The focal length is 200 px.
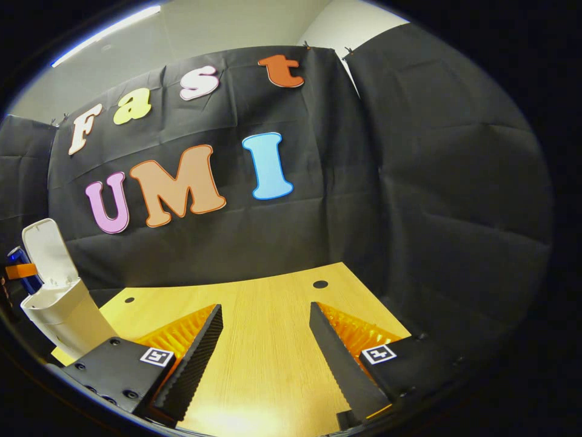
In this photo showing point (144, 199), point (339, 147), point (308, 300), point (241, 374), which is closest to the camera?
point (241, 374)

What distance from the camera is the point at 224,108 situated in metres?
0.737

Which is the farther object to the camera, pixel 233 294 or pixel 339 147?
pixel 339 147

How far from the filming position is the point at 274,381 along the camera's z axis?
0.884ft

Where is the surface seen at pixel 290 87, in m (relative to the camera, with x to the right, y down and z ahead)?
(0.034, -0.745, 0.800)

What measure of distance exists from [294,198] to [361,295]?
490mm

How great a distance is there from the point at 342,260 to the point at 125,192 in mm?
1074

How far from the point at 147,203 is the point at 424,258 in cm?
120.9

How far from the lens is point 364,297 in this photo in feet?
1.809

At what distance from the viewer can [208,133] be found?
0.730m

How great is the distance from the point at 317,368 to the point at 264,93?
1134 millimetres

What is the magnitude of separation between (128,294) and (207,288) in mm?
450

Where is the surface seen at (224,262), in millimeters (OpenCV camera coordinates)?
(-278, 209, 794)

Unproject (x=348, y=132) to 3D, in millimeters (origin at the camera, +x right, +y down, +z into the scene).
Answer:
(285, -465, 847)

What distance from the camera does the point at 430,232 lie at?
657 mm

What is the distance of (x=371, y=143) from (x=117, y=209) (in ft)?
4.172

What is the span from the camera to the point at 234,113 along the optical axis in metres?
0.746

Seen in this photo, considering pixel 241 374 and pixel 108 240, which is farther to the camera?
pixel 108 240

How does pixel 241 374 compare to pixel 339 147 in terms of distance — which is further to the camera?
pixel 339 147

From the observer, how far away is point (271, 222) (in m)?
0.809

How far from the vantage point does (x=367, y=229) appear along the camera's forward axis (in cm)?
90.1

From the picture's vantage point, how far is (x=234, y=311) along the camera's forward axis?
55.8 centimetres

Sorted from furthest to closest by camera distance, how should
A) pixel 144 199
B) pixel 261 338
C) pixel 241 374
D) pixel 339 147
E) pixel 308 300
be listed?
1. pixel 339 147
2. pixel 144 199
3. pixel 308 300
4. pixel 261 338
5. pixel 241 374
